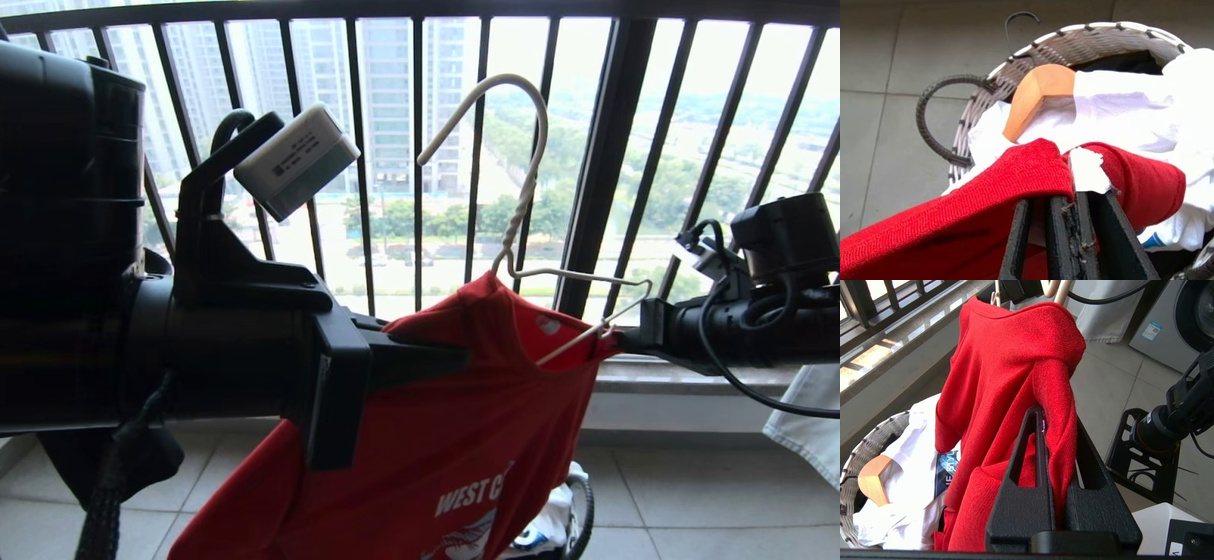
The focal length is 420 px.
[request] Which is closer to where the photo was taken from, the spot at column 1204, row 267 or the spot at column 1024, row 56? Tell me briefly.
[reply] the spot at column 1204, row 267
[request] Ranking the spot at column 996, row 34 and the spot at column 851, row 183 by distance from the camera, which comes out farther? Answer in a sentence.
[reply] That would be the spot at column 851, row 183.
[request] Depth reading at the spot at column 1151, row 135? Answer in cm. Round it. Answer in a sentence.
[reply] The depth is 47 centimetres.
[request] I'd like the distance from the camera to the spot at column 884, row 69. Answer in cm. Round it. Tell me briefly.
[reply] Approximately 125 centimetres.
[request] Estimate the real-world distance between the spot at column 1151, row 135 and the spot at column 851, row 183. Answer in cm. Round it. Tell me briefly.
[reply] Close to 101 centimetres.
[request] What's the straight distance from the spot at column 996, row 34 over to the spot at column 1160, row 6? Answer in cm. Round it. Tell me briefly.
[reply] Straight line: 39 centimetres.
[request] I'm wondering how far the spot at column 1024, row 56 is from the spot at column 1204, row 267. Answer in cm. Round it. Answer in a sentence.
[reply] They're about 36 centimetres apart.
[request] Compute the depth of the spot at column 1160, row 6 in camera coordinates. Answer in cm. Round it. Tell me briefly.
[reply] 88 centimetres or so.
